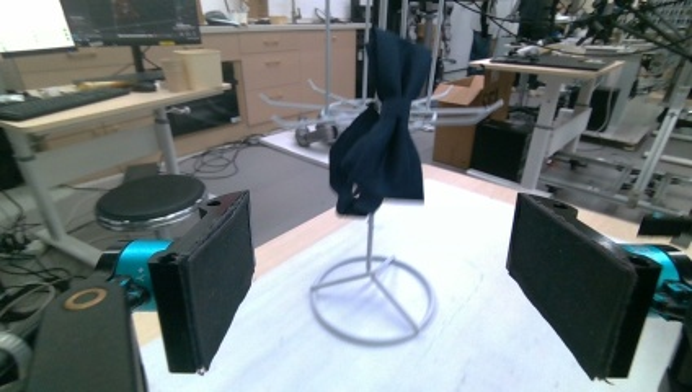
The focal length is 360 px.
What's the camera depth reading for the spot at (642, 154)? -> 2.47 meters.
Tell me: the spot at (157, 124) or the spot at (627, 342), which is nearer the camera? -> The spot at (627, 342).
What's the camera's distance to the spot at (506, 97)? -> 2.40 meters.
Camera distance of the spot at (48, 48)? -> 1.28 meters.
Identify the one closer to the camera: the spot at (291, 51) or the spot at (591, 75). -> The spot at (591, 75).
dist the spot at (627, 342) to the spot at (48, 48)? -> 1.76 meters.
